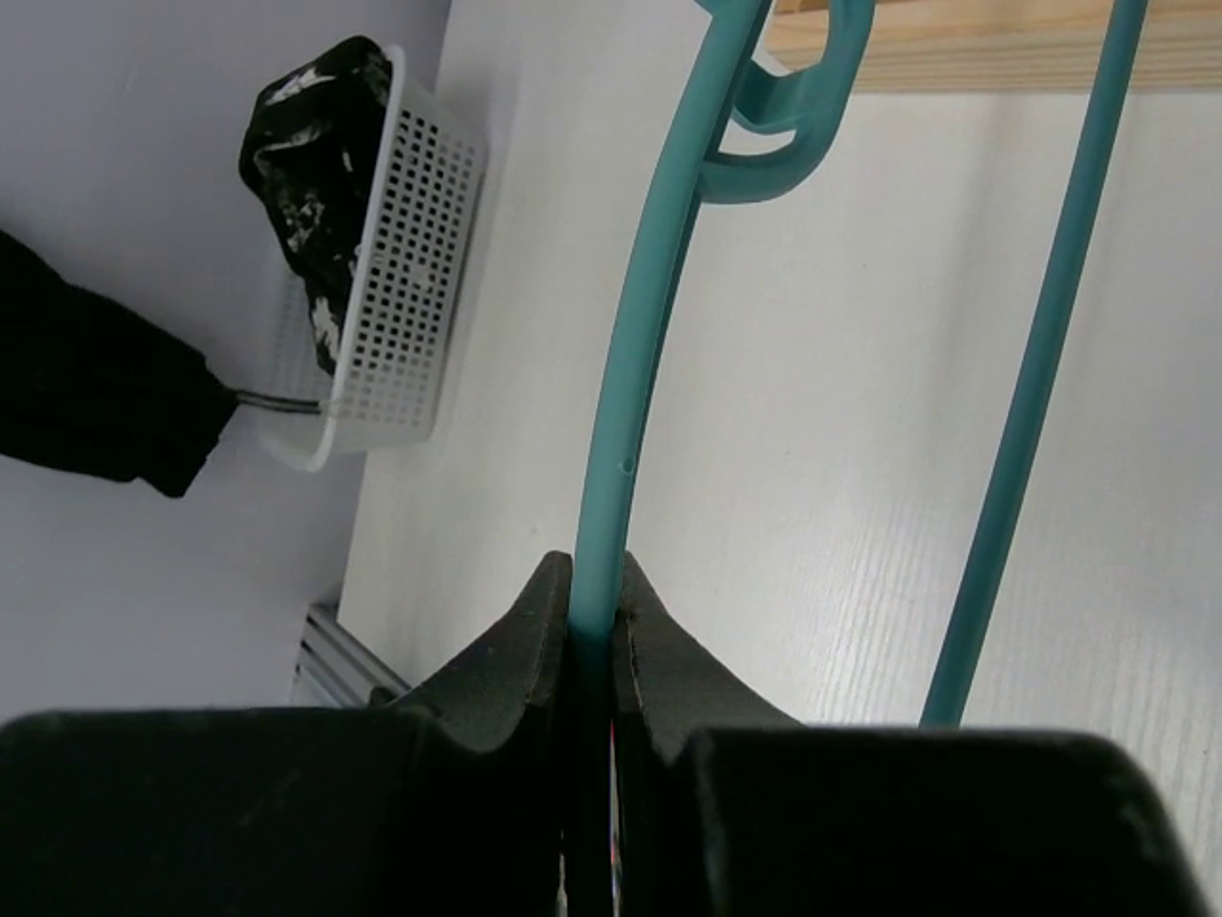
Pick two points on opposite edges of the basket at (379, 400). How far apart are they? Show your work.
Actual size: about 29.8 cm
Opposite edges: (331, 453), (406, 77)
Size in the image = sqrt((406 - 331)^2 + (453 - 77)^2) = 383 px
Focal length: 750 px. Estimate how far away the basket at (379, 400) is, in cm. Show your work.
Distance from the camera = focal length * actual size / size in the image = 750 * 29.8 / 383 = 58.4 cm
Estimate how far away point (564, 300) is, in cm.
54.7
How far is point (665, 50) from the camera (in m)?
0.495
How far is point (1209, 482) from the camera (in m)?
0.249
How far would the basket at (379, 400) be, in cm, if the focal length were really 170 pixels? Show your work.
Distance from the camera = focal length * actual size / size in the image = 170 * 29.8 / 383 = 13.2 cm
